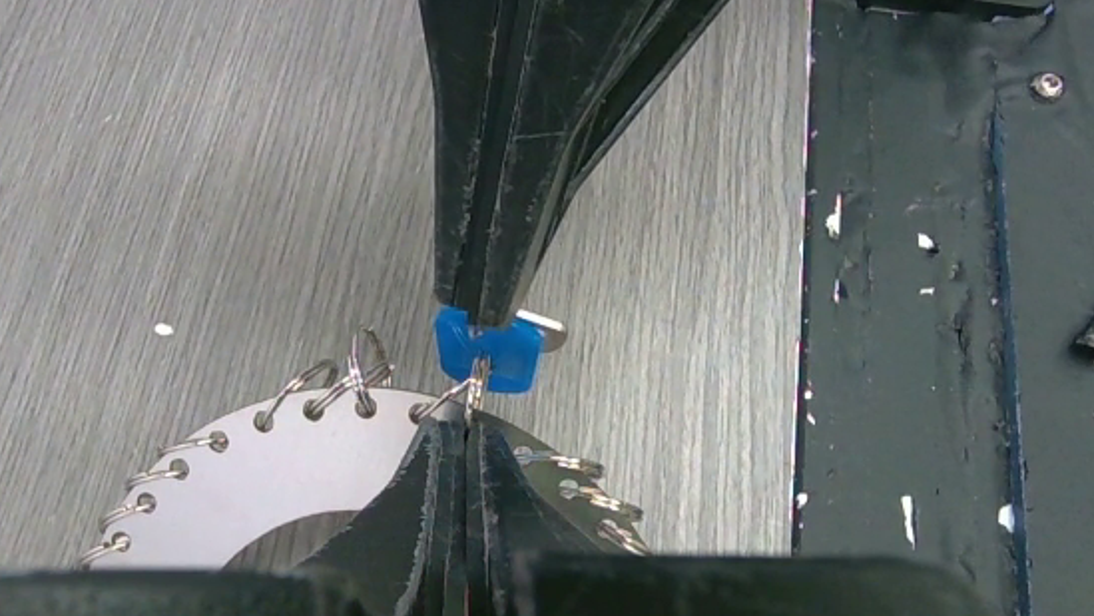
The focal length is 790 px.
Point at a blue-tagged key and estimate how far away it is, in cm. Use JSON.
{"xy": [513, 347], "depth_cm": 15.1}
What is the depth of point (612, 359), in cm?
23.2
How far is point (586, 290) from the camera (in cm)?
24.0
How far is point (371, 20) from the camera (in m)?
0.276
